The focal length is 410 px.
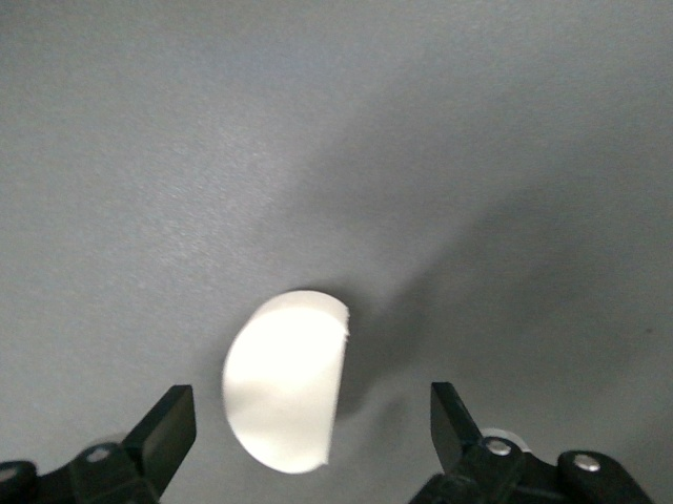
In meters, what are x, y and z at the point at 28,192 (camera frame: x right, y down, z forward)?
(-0.130, -0.027, 0.169)

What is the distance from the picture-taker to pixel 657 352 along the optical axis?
6.91 inches

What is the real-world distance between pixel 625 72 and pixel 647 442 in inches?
6.28

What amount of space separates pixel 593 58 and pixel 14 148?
9.36 inches

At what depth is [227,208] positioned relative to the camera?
169 mm

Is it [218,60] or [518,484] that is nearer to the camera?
[518,484]

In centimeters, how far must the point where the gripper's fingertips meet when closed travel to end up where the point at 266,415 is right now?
2.2

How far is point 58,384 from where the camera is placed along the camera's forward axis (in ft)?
0.590

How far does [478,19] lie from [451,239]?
88 millimetres

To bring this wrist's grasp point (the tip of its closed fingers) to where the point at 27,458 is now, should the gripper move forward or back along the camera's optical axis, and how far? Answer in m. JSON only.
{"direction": "forward", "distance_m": 0.021}

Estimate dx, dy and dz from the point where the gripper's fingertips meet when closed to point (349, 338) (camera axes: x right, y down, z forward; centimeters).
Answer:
(1.5, -2.7, 1.3)

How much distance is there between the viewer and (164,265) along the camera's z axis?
0.173m

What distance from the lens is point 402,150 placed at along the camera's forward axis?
166 mm

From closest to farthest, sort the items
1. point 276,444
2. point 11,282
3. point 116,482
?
point 116,482 < point 276,444 < point 11,282

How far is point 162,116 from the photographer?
16.5 cm

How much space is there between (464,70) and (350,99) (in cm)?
4.7

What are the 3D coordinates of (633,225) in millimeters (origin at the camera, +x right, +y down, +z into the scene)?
(123, -13, 169)

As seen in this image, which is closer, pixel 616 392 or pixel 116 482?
pixel 116 482

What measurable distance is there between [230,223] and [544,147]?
13.2 cm

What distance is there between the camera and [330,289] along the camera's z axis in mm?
174

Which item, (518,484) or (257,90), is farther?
(257,90)

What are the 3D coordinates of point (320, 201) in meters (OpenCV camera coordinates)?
(-0.008, -0.023, 0.169)

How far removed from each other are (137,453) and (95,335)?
8.3cm

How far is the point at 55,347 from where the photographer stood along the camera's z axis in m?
0.178

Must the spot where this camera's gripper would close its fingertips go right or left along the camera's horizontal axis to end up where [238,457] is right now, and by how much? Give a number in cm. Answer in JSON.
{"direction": "left", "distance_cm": 3.6}

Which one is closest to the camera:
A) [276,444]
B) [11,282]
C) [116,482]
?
[116,482]

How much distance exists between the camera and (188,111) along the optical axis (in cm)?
16.4
